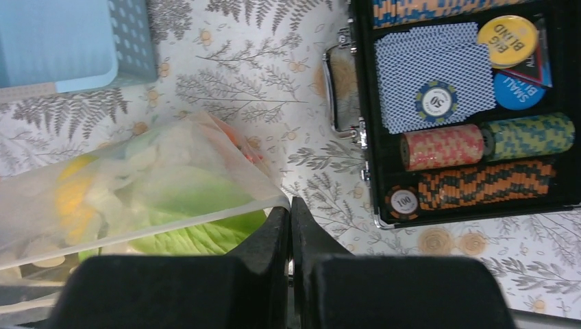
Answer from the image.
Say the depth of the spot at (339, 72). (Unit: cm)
Depth: 32.4 cm.
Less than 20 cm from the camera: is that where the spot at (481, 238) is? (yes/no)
no
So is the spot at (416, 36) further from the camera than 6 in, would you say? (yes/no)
yes
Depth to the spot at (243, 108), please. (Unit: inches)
That's 13.4 in.
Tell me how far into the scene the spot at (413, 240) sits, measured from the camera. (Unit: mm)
The spot at (413, 240) sits about 341 mm away.
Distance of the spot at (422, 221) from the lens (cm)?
Approximately 30.1 cm.
